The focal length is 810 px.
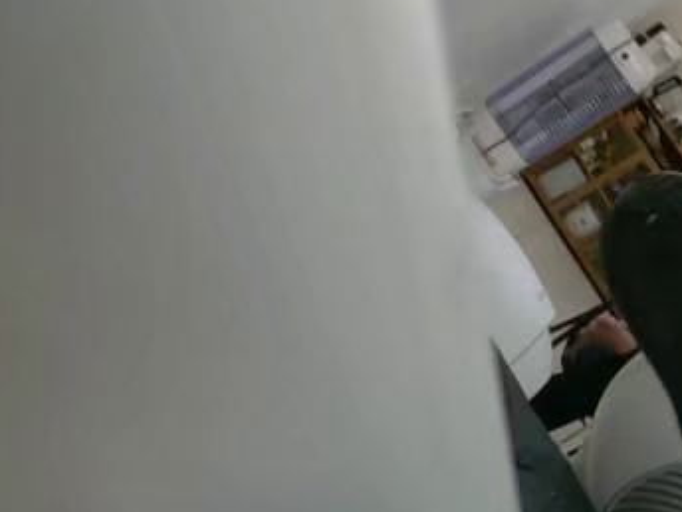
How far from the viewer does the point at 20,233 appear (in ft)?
0.248

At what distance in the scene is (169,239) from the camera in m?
0.074

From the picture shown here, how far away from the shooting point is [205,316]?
0.075 meters

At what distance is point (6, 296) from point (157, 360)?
0.015 meters

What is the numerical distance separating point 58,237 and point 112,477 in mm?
22

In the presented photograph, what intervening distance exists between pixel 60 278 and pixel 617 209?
0.203 ft

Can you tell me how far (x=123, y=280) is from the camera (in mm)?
73

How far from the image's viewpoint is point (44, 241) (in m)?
0.073

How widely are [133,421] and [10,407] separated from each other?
0.010 metres

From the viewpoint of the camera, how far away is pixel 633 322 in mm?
92

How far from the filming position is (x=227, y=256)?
7.9 cm

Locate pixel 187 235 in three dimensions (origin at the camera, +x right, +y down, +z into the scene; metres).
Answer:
(-0.014, -0.002, 0.074)

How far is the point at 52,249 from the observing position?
2.87 inches

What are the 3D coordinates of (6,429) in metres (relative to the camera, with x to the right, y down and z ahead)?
(-0.027, 0.014, 0.068)

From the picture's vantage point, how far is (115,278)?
73 millimetres

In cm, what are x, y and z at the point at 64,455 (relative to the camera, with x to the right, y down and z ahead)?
(-2.2, 1.6, 6.7)
